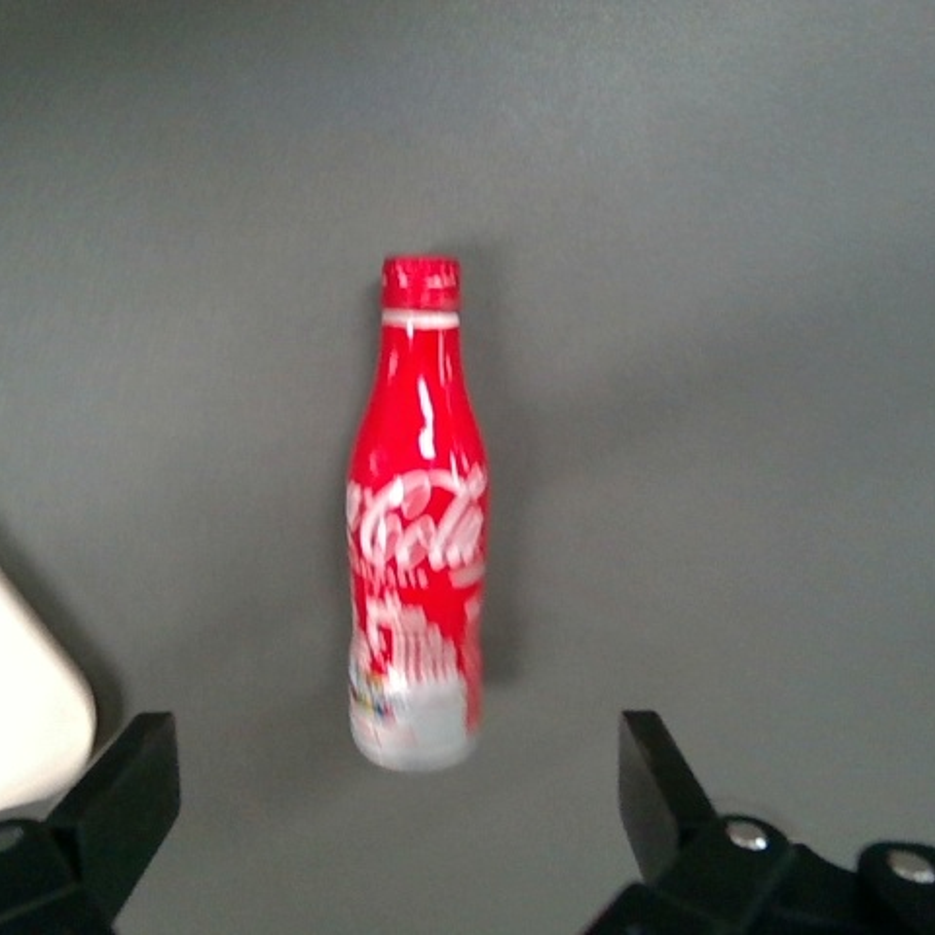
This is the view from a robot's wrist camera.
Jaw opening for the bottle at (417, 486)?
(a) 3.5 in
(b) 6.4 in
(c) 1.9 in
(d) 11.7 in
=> c
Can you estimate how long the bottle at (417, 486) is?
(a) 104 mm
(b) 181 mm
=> b
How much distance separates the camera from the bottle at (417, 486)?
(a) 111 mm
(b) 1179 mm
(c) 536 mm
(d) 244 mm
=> d
